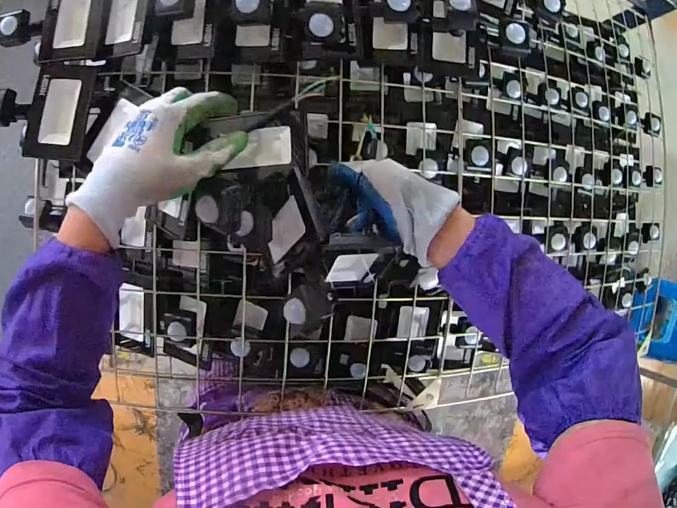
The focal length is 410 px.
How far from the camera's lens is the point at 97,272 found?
0.848 feet

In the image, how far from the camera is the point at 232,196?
1.039 feet

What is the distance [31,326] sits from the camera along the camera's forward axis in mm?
234

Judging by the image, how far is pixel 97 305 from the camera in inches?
10.63

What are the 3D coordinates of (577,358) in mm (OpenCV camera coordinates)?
(206, 92, 292)

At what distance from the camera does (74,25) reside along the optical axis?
32.2 centimetres

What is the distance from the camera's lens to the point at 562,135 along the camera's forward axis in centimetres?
59.4

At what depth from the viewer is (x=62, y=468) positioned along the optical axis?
0.634ft

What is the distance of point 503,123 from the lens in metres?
0.555

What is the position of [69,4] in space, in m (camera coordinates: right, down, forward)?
(-0.295, -0.280, 0.314)

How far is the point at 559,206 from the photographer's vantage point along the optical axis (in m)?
0.628

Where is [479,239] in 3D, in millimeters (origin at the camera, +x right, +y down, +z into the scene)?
(120, -10, 327)
